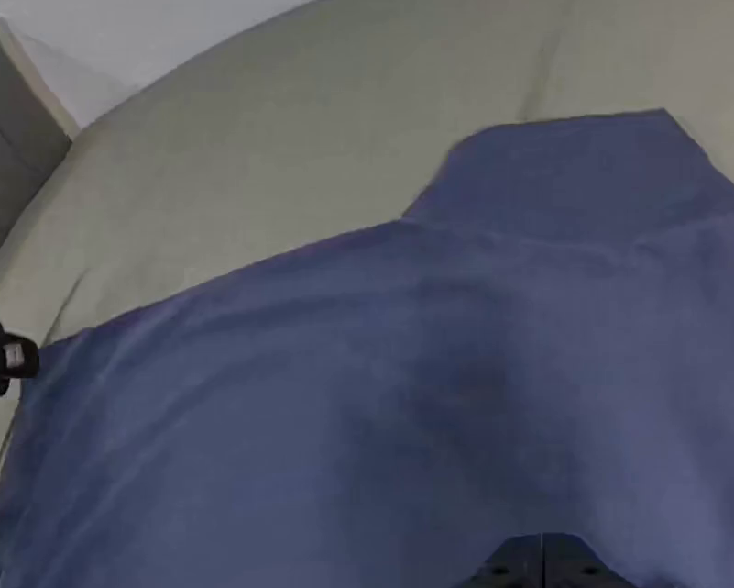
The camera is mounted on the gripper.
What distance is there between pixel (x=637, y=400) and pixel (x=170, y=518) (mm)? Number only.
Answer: 274
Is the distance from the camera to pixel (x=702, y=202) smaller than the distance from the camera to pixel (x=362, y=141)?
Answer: yes
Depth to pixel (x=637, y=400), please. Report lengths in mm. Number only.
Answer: 203
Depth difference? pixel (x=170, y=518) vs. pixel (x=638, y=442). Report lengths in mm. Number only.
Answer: 101
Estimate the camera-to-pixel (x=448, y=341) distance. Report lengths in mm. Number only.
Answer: 272
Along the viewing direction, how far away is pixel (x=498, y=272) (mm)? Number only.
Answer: 285
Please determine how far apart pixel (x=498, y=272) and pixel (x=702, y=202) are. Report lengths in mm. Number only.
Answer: 126
